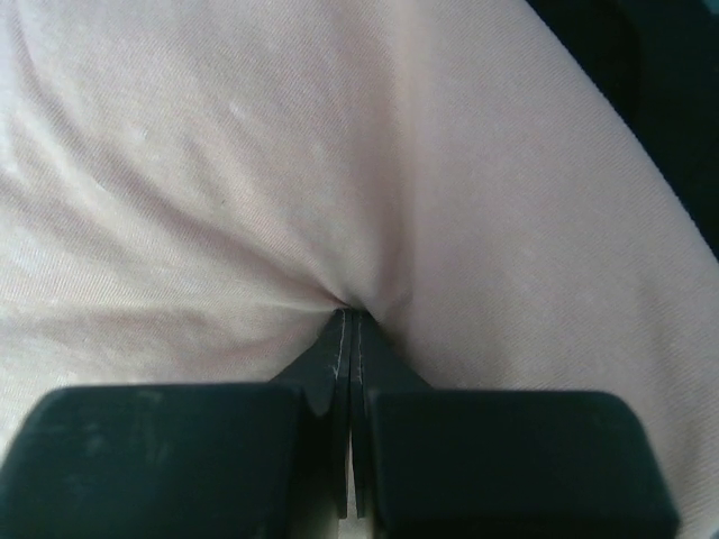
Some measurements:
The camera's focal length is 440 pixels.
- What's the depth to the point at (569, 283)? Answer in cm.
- approx. 11.9 centimetres
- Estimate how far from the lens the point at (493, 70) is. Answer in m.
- approx. 0.116 metres
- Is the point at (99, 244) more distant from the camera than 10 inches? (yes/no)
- no
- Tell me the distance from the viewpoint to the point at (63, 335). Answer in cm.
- approx. 13.4 centimetres
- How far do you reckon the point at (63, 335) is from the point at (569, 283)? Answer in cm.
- approx. 14.9 centimetres
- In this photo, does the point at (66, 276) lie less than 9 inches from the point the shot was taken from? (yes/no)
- yes
